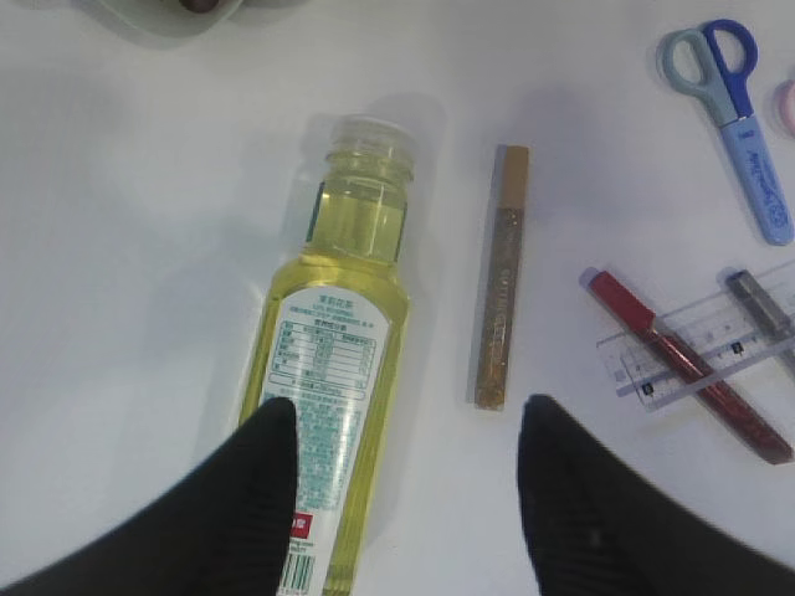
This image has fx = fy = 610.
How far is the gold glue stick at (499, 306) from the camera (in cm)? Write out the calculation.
Actual size: about 12.9 cm
Edge pixels: (489, 409), (516, 147)
Size in pixels = sqrt((516 - 489)^2 + (409 - 147)^2) = 263 px
Distance = focal length * actual size / size in pixels = 610 * 12.9 / 263 = 29.9 cm
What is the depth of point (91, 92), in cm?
30.0
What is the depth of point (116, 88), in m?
0.301
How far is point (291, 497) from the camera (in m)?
0.113
